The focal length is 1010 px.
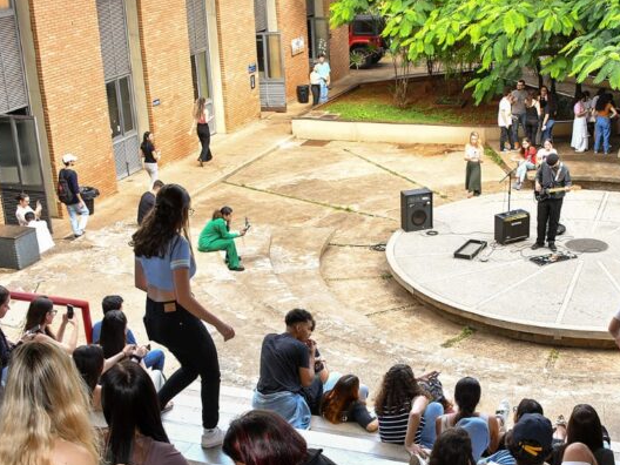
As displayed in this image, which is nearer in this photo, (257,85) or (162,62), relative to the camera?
(162,62)

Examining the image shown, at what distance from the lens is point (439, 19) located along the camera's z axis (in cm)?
2411

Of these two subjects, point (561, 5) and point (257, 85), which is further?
point (257, 85)

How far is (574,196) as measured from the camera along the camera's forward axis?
1953 cm

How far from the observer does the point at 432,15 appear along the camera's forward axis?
24.3m

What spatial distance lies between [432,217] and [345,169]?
565cm

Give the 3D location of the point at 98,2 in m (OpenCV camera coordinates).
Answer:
(-4.55, -4.94, 22.40)

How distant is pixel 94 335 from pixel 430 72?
72.3 ft

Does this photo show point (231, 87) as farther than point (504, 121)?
Yes

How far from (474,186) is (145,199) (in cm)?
863

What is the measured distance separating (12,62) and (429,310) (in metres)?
9.65

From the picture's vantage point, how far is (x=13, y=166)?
2041 centimetres

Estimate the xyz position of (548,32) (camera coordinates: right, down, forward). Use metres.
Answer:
(5.19, -4.35, 21.74)

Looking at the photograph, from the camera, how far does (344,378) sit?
9223 mm

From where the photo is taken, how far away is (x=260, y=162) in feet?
81.5

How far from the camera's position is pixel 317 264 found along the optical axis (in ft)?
57.2

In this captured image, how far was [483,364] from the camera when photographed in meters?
13.3

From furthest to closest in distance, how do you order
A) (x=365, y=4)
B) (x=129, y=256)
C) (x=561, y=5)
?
1. (x=365, y=4)
2. (x=561, y=5)
3. (x=129, y=256)

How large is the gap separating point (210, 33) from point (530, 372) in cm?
1684

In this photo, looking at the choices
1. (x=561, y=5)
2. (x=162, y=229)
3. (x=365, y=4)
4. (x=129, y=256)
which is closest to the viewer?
(x=162, y=229)

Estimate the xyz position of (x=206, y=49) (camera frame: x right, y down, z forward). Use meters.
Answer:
(-2.71, -4.79, 27.04)

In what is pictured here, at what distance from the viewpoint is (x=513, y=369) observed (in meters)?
13.0

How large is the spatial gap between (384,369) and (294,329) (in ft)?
15.0
